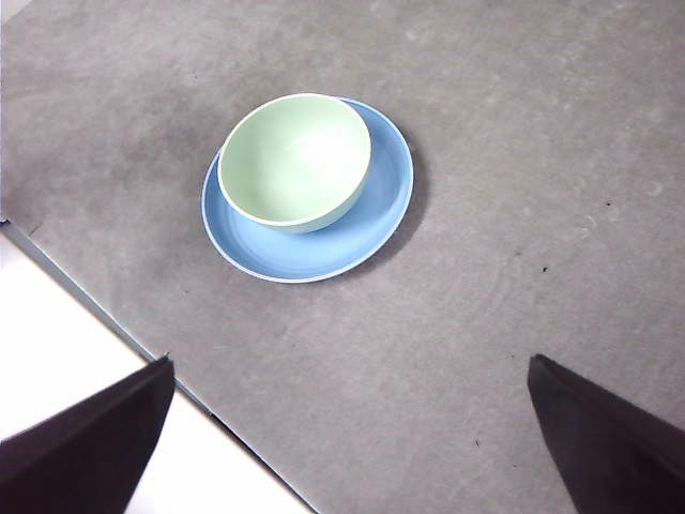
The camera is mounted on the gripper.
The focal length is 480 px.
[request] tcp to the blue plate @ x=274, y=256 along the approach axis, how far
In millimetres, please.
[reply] 306 mm
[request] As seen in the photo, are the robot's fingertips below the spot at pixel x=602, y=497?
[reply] no
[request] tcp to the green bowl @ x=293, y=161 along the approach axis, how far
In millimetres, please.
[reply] 367 mm
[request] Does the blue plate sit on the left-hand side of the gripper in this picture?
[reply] yes
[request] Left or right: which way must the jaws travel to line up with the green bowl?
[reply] left
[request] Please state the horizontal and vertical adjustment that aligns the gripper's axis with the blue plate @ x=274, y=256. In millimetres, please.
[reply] left 70 mm, then down 88 mm
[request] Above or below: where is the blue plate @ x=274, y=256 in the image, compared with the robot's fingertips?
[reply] above
